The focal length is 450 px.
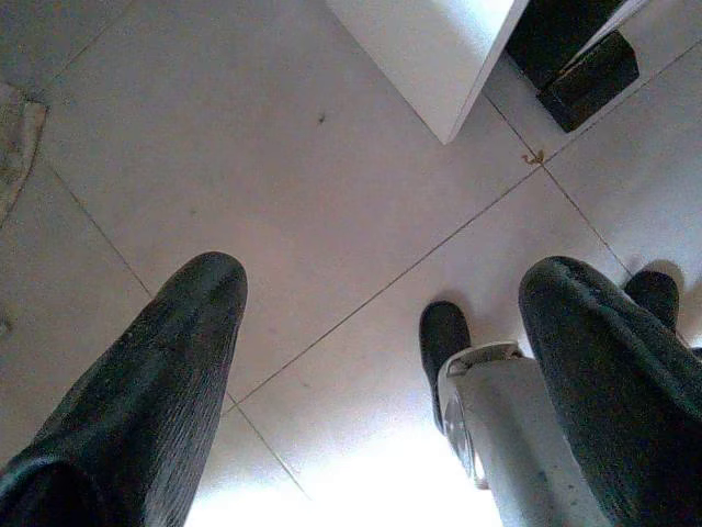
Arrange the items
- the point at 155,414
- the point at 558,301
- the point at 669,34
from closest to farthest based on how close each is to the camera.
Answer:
the point at 155,414
the point at 558,301
the point at 669,34

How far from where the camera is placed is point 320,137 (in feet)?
2.129

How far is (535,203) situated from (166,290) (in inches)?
24.00

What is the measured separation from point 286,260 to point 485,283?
0.941 feet

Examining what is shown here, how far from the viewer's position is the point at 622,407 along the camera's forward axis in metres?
0.068

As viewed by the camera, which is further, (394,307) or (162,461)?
(394,307)

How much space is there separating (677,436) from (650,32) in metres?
0.717

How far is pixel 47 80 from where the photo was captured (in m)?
0.726

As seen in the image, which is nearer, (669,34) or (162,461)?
(162,461)

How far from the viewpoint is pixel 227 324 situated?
0.295 ft

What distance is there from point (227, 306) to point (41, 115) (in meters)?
0.816

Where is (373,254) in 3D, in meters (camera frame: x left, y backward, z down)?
(-0.026, -0.646, -0.013)

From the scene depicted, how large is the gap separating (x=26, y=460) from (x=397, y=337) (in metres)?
0.598

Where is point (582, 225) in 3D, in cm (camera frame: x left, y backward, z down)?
(-31.1, -60.9, -5.2)

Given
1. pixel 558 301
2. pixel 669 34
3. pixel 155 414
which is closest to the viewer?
pixel 155 414

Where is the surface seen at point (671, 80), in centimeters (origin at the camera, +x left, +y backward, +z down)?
(-41.9, -58.9, -24.2)

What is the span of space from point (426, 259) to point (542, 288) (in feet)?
1.780

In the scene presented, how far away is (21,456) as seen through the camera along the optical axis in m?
0.053

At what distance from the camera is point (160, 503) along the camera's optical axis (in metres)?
0.064

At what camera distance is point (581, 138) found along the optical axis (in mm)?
606

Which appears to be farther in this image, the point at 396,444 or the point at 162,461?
the point at 396,444

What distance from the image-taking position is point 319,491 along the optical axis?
65.8 centimetres

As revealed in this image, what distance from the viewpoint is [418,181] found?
63.3 cm
